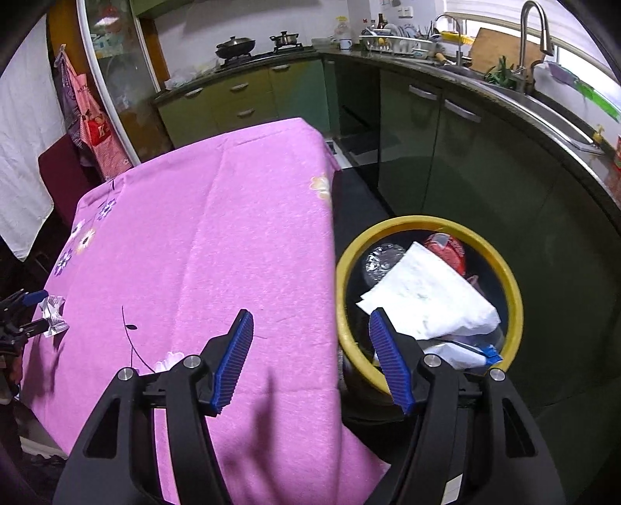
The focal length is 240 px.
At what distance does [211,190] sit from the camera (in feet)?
1.034

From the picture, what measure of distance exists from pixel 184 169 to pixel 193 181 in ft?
0.210

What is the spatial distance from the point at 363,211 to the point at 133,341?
1242 mm

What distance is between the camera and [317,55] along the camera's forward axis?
127.7 centimetres

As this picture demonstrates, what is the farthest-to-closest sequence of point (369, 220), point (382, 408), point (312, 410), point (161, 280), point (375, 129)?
point (369, 220), point (375, 129), point (382, 408), point (161, 280), point (312, 410)

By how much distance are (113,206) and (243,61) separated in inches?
65.77

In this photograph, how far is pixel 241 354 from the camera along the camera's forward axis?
97 mm

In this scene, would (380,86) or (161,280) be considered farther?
(380,86)

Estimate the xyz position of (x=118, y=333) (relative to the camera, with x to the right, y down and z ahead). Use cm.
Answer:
(-20.8, 8.4, 19.1)

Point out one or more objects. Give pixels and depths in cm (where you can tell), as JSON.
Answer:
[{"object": "sink", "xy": [545, 112]}, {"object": "yellow-rimmed bin", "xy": [508, 279], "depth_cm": 21.8}, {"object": "red packet", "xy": [446, 248], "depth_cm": 25.3}, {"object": "dark red chair", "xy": [63, 175]}, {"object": "wrapper", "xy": [53, 314]}]

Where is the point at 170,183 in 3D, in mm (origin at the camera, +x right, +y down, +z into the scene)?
(-242, -129, 357)

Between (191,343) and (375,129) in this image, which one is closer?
(191,343)

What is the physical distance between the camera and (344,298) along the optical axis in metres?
0.243

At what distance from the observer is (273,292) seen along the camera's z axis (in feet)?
0.664

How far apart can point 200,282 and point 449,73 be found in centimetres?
85.3

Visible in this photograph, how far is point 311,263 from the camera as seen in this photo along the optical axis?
216 mm

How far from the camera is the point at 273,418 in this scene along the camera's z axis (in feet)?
0.454

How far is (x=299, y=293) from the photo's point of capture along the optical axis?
0.199 m
